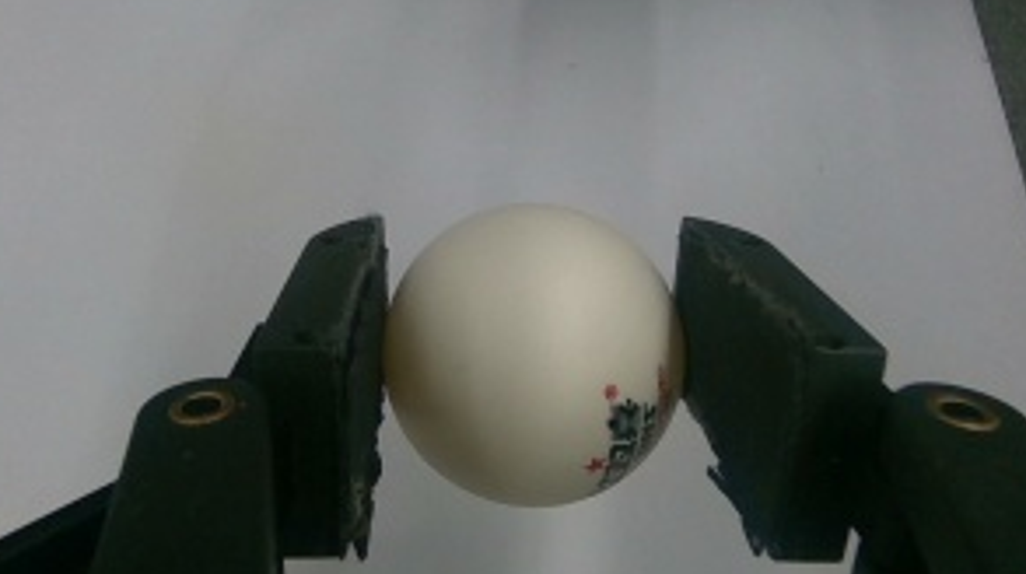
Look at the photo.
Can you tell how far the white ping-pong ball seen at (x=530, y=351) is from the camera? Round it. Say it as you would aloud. Seven centimetres.
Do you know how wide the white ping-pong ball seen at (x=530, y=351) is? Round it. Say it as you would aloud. Three centimetres.
